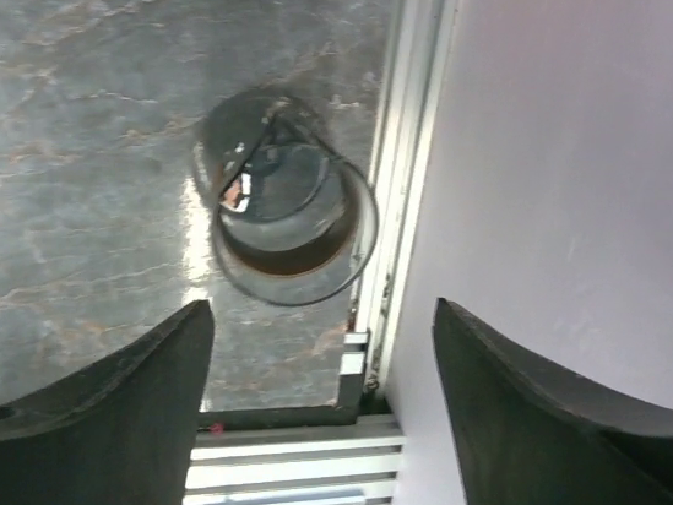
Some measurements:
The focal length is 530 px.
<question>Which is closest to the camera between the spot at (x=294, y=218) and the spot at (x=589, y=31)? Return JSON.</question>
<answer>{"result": "spot at (x=589, y=31)"}</answer>
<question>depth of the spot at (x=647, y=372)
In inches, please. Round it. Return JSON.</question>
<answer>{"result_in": 8}</answer>
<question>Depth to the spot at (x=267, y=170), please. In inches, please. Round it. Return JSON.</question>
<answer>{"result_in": 13}</answer>
